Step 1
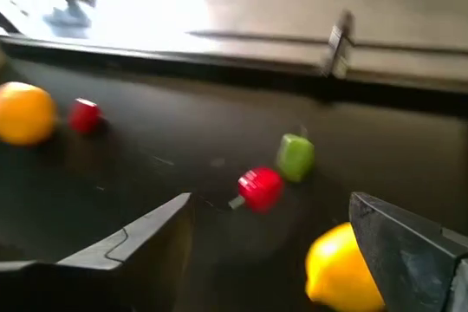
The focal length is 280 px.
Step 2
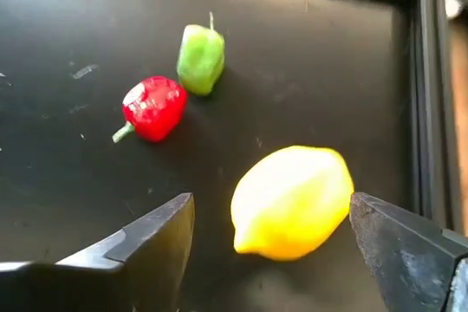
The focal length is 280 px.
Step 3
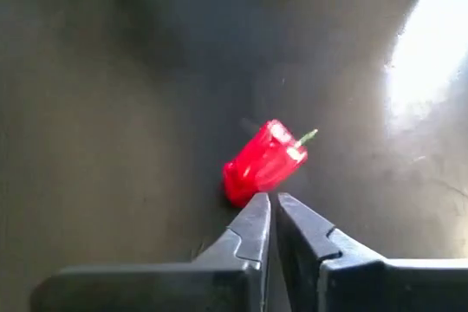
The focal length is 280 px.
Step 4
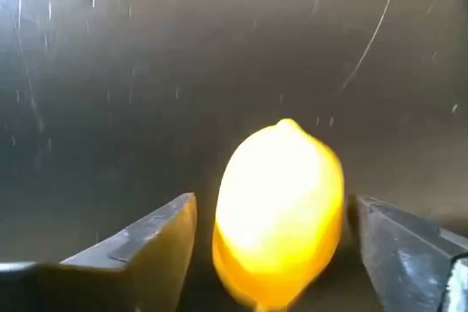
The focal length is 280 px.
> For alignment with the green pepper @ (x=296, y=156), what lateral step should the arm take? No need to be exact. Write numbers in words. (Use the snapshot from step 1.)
one inch to the right
